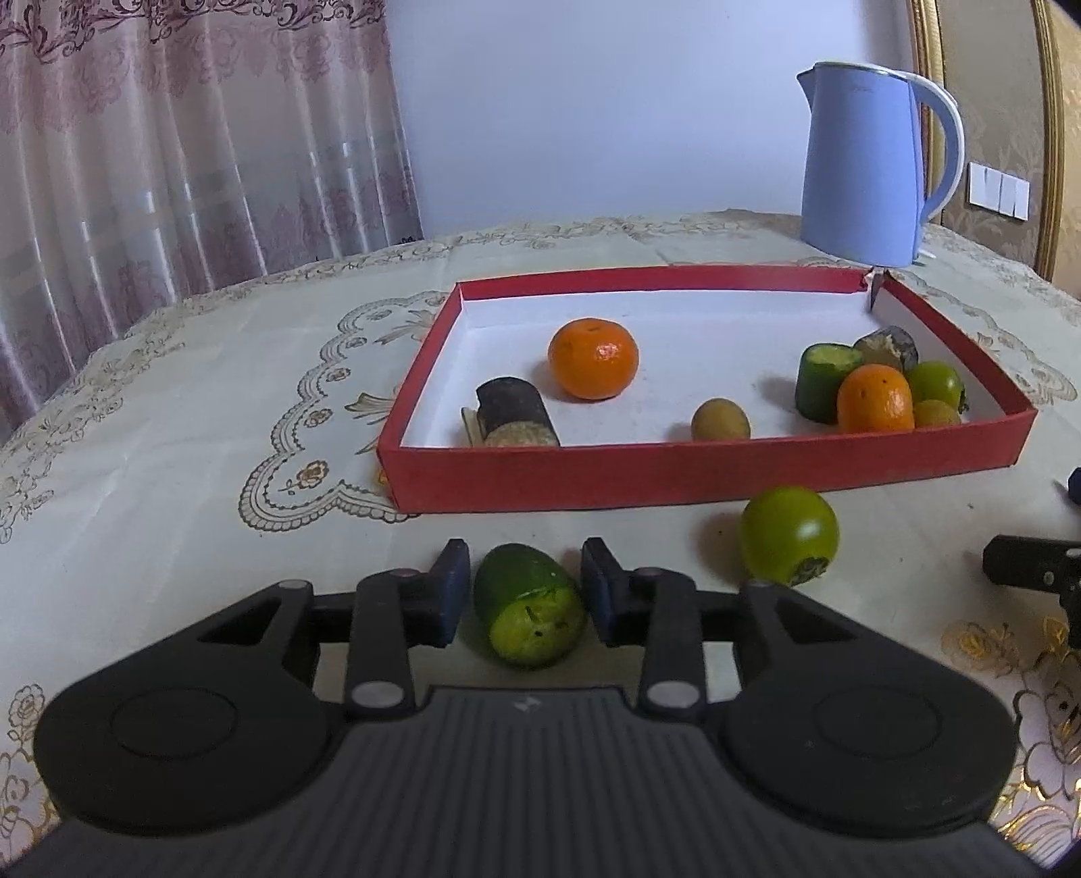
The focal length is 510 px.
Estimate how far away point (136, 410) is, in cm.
31.0
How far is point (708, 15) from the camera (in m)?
0.75
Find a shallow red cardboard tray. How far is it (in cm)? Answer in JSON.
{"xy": [710, 467], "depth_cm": 17.1}
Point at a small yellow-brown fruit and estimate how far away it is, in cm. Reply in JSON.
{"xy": [720, 421], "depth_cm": 18.8}
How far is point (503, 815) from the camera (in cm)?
4.1
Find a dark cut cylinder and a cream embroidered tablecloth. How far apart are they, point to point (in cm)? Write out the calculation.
Dark cut cylinder: at (517, 412), depth ≈ 18.9 cm
Cream embroidered tablecloth: at (169, 473), depth ≈ 23.7 cm
Gap in the image plane ≈ 20.5 cm
Depth gap = 23.7 - 18.9 = 4.8 cm
Total distance = √(gap in the image plane² + depth gap²) = √(20.5² + 4.8²) = 21.1 cm
